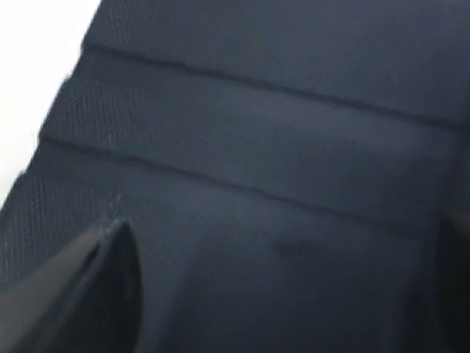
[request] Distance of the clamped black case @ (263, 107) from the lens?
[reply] about 20.6cm
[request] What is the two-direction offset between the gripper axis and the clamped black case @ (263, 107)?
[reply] left: 0.8cm, up: 0.4cm
